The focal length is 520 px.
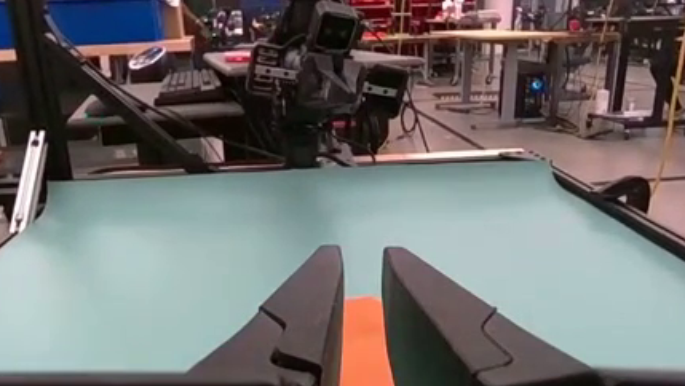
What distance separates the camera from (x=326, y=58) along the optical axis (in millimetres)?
570

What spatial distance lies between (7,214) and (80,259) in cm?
18.6

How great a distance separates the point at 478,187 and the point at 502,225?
0.128 m

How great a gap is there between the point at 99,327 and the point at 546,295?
37.9 centimetres

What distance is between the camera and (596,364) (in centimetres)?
37.8

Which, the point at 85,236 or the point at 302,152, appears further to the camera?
the point at 302,152

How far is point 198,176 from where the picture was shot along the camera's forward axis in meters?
0.762

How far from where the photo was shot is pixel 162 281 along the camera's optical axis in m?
0.479

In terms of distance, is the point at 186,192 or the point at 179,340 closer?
the point at 179,340

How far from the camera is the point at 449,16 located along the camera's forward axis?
15.200 feet

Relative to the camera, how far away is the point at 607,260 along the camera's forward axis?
0.525 m

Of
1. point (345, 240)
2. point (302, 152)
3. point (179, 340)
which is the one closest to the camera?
point (179, 340)

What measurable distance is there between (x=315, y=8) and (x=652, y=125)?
14.833 feet

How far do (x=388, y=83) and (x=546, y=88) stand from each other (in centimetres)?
431.4

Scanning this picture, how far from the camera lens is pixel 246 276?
0.488 meters

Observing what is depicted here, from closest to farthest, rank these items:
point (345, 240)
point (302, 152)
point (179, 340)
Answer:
point (179, 340)
point (345, 240)
point (302, 152)

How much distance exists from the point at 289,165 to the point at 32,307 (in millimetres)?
430

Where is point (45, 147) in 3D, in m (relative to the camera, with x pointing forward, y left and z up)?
(0.670, 0.403, 0.062)

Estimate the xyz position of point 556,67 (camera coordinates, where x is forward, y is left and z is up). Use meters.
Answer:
(4.434, -1.792, 1.058)

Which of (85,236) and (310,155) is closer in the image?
(85,236)

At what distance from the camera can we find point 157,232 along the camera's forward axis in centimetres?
58.1

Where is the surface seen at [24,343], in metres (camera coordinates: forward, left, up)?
(0.386, 0.247, -0.117)

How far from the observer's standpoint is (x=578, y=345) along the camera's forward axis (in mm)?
398
